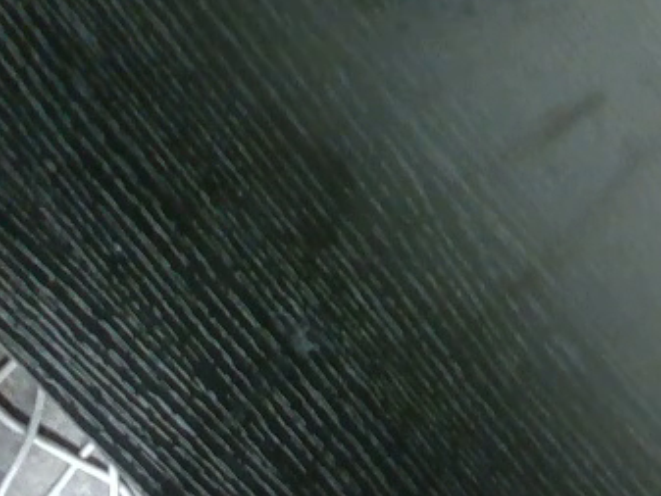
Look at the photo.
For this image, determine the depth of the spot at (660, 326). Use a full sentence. The spot at (660, 326) sits 40.5 centimetres from the camera.
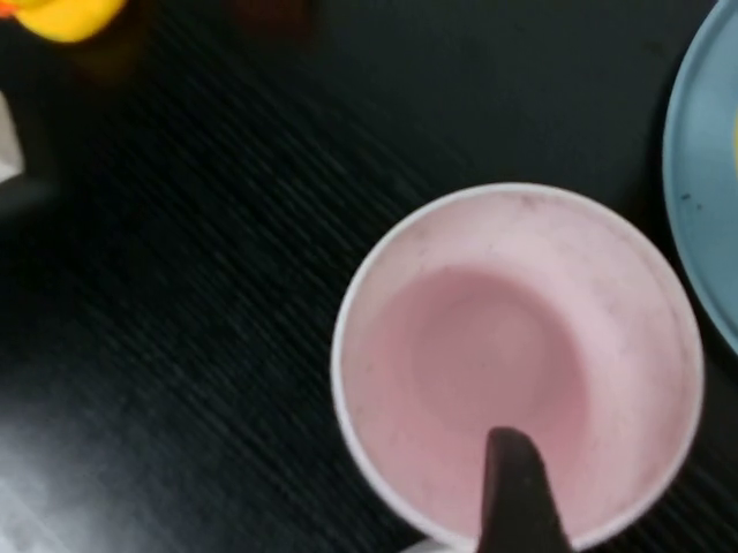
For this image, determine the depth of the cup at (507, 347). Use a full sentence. The cup at (507, 347) sits 25.6 centimetres from the camera.
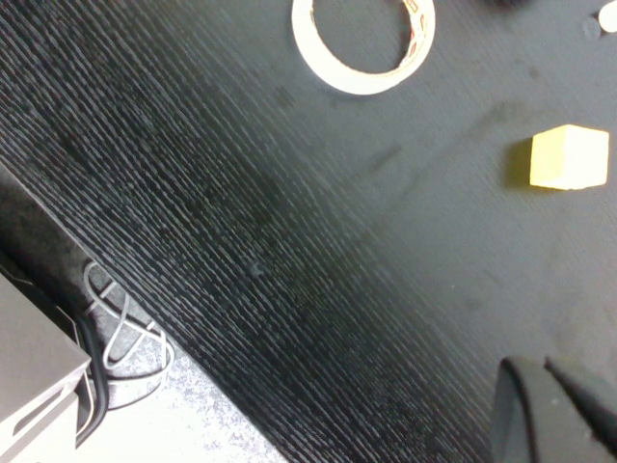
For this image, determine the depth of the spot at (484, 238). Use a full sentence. The spot at (484, 238) sits 42.7 centimetres from the camera.
